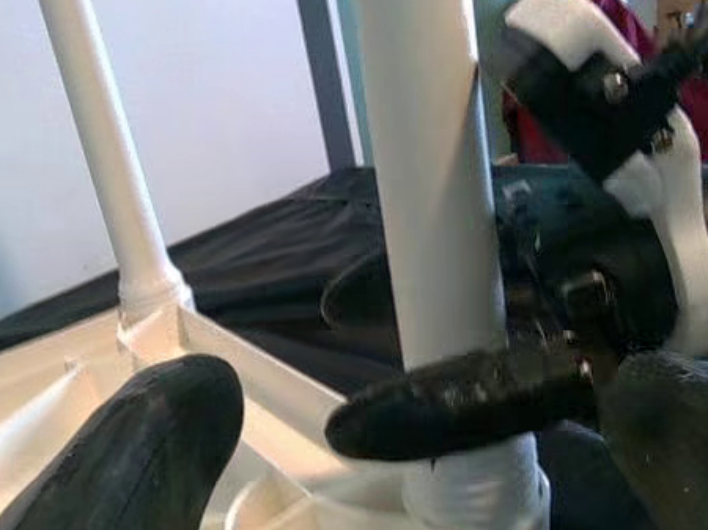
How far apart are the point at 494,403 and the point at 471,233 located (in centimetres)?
5.1

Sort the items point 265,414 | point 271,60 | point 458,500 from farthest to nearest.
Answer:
point 271,60 > point 265,414 > point 458,500

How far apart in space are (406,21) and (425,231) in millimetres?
58

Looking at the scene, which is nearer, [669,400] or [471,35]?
[669,400]

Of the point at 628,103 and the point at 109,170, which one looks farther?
the point at 109,170

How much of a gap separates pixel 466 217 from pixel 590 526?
0.120 m

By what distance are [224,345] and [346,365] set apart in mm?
72

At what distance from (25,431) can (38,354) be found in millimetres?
50

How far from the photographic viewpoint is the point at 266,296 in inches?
18.44

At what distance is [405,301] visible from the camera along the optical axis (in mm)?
204

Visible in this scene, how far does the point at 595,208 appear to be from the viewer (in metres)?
0.188

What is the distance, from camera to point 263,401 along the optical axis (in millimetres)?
311

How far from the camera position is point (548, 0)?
15.8cm

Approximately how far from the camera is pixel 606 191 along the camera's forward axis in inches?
7.26

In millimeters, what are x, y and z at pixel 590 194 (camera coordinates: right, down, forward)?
(71, -21, 191)

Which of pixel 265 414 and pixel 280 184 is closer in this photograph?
pixel 265 414

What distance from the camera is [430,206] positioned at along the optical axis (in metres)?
0.187

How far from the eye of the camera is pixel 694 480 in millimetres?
78

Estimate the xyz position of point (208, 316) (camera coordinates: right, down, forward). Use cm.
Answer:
(-10.7, 3.9, 47.8)

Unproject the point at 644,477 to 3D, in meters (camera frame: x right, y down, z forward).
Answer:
(0.041, 0.030, 0.088)

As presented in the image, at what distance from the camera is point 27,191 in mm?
585

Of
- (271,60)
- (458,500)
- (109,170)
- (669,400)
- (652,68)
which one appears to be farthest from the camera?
(271,60)

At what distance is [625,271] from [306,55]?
785 millimetres
